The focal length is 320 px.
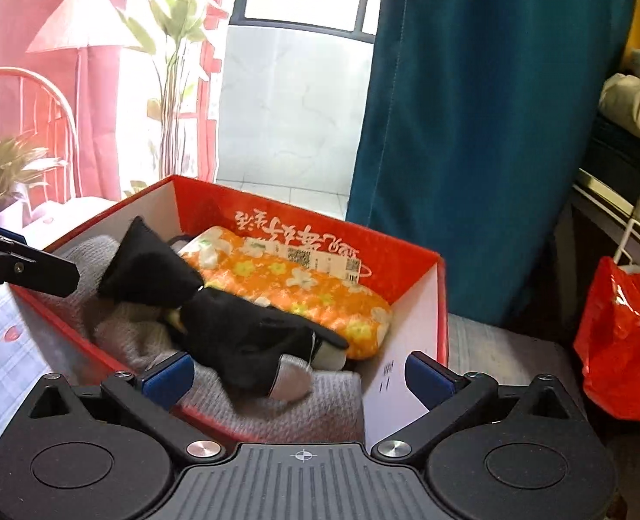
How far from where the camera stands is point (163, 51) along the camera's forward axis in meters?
0.59

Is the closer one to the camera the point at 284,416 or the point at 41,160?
the point at 284,416

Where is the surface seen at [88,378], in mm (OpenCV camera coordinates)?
(-146, 74, 157)

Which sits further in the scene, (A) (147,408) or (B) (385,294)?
(B) (385,294)

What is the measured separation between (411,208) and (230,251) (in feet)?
0.78

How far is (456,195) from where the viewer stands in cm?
37.7

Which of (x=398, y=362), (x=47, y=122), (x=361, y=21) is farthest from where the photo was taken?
(x=361, y=21)

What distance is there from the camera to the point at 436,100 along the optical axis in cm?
33.0

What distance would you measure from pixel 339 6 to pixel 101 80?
1.69 m

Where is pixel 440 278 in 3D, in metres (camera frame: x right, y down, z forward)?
(0.104, 0.015, 0.267)

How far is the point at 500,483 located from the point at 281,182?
6.976 feet

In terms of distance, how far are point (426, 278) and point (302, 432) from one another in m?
0.19

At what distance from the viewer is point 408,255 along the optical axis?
0.30 meters

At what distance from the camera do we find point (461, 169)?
1.174 ft

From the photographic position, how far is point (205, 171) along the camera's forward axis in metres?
0.95

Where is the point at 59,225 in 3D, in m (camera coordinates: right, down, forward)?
(-0.454, -0.069, 0.431)

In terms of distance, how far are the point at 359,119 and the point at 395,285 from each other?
1796 mm

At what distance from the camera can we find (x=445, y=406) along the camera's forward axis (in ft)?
0.23

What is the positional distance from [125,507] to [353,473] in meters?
0.04

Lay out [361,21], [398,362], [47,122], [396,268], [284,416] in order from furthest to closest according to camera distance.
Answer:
[361,21] > [47,122] > [396,268] > [398,362] > [284,416]

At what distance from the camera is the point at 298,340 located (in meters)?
0.21

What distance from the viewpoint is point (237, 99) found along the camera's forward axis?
1.79m

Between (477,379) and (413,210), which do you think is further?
(413,210)
